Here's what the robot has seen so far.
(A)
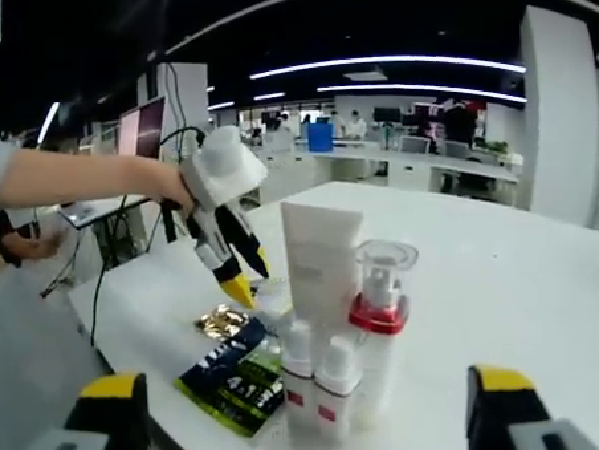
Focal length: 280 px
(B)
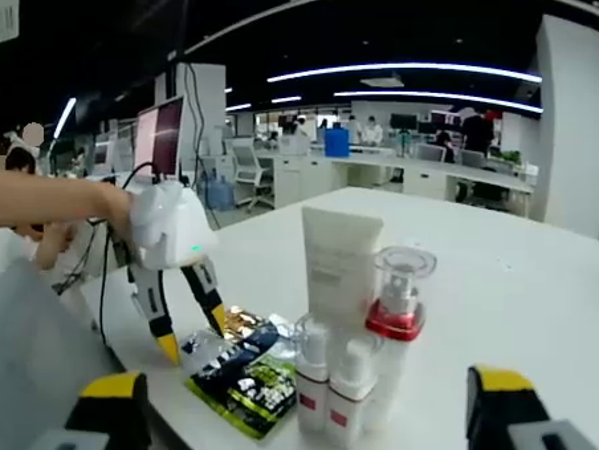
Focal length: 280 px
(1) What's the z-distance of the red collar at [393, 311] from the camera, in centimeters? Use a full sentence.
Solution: From the lens, the red collar at [393, 311] is about 16.3 cm away.
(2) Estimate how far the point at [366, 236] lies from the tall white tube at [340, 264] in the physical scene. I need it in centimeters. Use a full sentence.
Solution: The distance of the tall white tube at [340, 264] from the point at [366, 236] is about 2.7 cm.
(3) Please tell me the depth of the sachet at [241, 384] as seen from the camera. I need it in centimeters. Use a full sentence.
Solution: Measured from the camera, the sachet at [241, 384] is 25.0 cm away.
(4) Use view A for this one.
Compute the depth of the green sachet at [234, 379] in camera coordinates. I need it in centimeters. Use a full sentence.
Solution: The green sachet at [234, 379] sits 25.3 cm from the camera.
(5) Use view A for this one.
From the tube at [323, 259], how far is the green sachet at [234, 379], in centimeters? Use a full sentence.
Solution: Going straight from the tube at [323, 259] to the green sachet at [234, 379] covers 17.5 cm.
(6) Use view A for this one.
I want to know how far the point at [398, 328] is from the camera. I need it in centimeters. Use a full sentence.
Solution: In camera coordinates, the point at [398, 328] has a depth of 15.7 cm.
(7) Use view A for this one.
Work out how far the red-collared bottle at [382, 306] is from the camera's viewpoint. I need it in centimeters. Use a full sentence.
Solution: The red-collared bottle at [382, 306] has a depth from the camera of 16.3 cm.
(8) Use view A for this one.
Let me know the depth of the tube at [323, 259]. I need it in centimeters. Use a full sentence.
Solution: The depth at the tube at [323, 259] is 18.4 cm.
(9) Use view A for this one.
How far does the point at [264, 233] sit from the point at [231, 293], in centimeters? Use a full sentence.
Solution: Going straight from the point at [231, 293] to the point at [264, 233] covers 37.7 cm.
